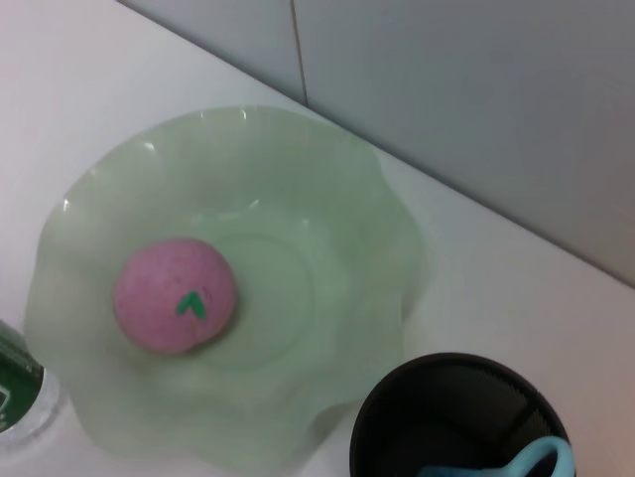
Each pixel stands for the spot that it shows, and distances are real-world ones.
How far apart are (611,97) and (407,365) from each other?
157 mm

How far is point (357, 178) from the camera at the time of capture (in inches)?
14.22

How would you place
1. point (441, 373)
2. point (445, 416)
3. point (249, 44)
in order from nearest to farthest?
point (441, 373) → point (445, 416) → point (249, 44)

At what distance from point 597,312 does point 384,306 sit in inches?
5.26

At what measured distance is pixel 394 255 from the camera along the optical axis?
33.8 cm

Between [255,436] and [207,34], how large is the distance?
0.315 meters

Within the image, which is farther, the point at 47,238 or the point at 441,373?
the point at 47,238

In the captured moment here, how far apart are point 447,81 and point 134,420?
24.7 centimetres

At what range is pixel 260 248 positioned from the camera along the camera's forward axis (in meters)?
0.392

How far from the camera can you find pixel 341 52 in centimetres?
38.2

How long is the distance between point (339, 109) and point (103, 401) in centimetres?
24.7

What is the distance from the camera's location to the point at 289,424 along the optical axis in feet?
0.973

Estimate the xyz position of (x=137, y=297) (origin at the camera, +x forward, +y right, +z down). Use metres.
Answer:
(0.323, -0.100, 0.031)

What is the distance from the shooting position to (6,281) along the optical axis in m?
0.395

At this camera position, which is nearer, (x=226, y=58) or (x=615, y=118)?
(x=615, y=118)

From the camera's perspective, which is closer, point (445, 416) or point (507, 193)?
point (445, 416)

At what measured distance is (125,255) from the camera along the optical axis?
0.372 meters

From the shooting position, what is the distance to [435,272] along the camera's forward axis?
0.379 m

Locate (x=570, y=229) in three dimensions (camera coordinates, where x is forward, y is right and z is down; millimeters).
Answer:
(366, 148, -7)

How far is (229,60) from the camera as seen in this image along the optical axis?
0.481m

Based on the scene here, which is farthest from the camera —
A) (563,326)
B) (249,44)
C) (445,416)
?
(249,44)

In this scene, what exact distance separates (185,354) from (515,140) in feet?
0.746

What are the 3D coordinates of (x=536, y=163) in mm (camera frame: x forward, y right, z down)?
(343, 120, -43)
